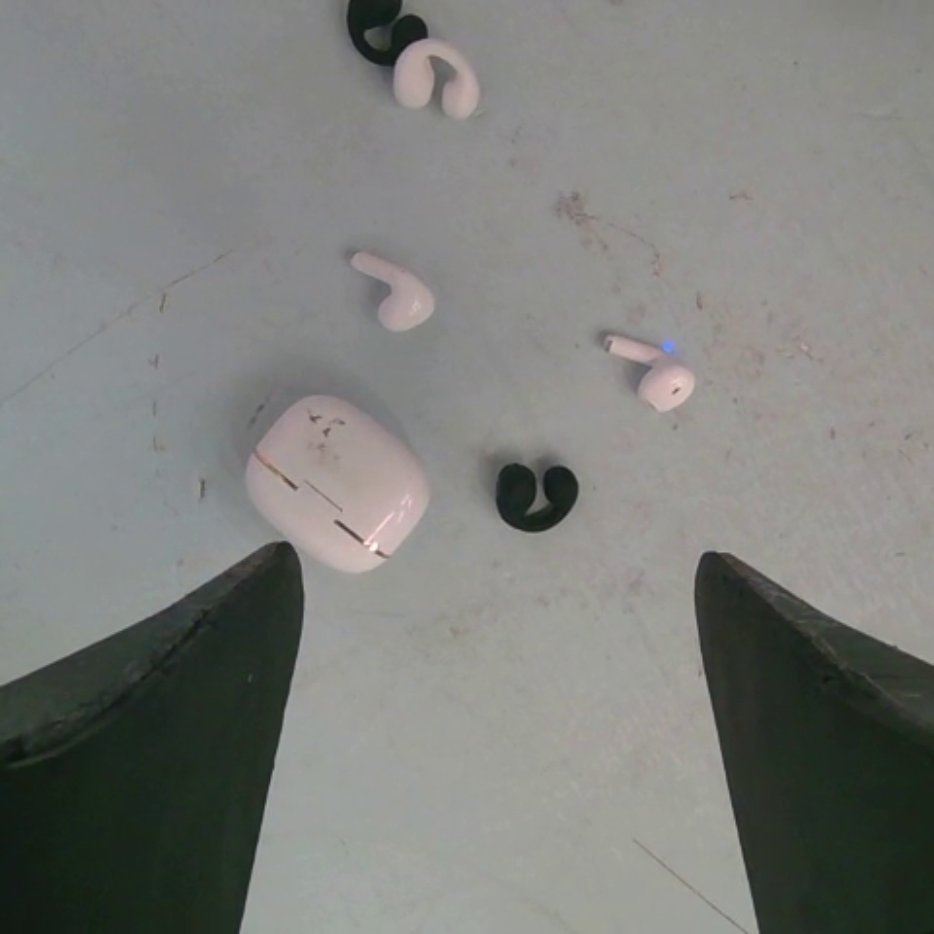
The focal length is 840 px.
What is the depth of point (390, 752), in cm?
27.8
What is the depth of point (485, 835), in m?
0.279
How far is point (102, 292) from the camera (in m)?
0.273
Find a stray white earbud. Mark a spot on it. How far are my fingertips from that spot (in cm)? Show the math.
Where the fingertips would meet: at (490, 568), depth ≈ 14.9 cm
Stray white earbud: at (409, 306), depth ≈ 26.5 cm
Ahead = object depth - fingertip depth = 26.5 - 14.9 = 11.6 cm
Right of the fingertips ≈ -2.7 cm
Down from the fingertips ≈ -6.9 cm
Distance = √(ahead² + right² + down²) = √(11.6² + (-2.7)² + (-6.9)²) = 13.8 cm
